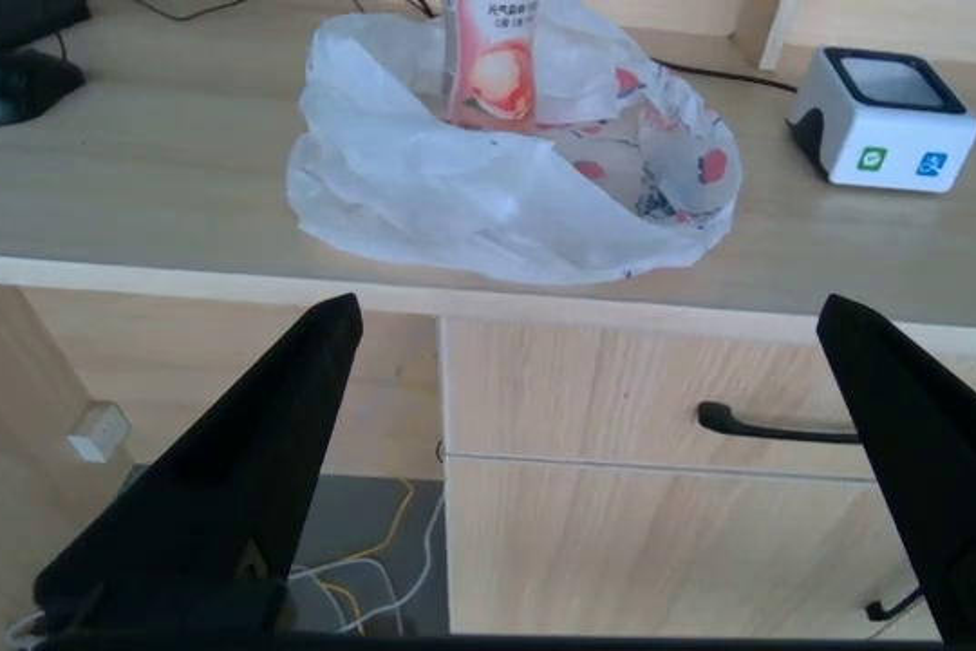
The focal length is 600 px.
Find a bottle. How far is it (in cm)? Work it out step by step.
Location: (488, 80)
Endpoints: (447, 66), (534, 66)
Apparent span = 534 - 447 = 87 px
Physical span ≈ 5.4 cm
Depth = focal length * physical span / apparent span = 600 * 5.4 / 87 = 37.2 cm
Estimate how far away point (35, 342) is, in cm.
94.8
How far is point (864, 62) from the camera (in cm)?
45.5
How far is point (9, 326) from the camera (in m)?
0.90
